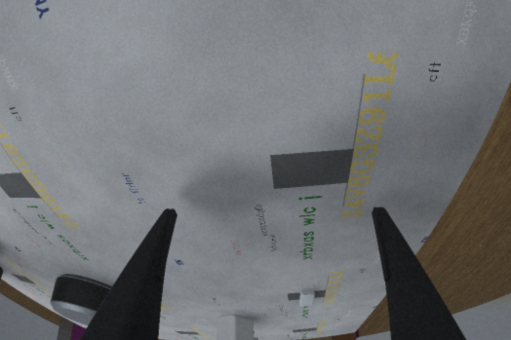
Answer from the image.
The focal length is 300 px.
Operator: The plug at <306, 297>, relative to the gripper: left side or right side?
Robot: right
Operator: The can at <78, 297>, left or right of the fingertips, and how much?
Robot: left: 182 mm
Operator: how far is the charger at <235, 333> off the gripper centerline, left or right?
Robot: left: 55 mm
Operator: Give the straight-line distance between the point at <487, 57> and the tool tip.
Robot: 110 mm
